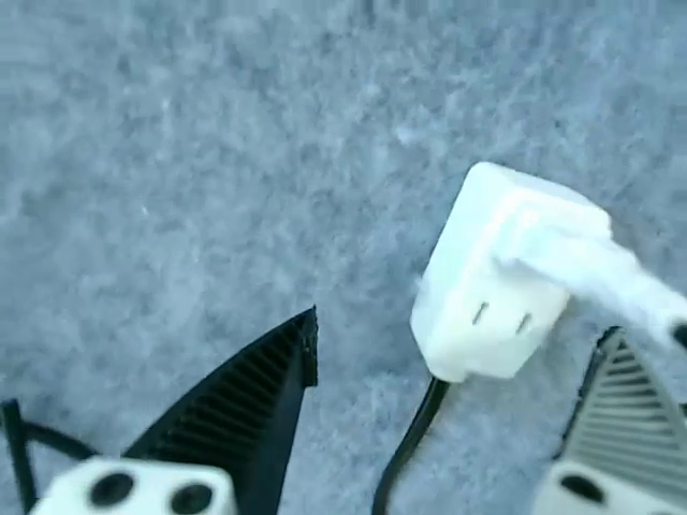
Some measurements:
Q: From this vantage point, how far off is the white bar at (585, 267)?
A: Maybe 0.093 meters.
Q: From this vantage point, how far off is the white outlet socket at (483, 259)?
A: Maybe 0.111 meters.
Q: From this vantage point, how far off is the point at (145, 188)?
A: Maybe 0.115 meters.
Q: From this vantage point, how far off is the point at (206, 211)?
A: Maybe 0.119 meters.
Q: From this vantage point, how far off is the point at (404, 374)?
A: Maybe 0.147 meters.
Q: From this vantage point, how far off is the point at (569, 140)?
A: Maybe 0.117 meters.
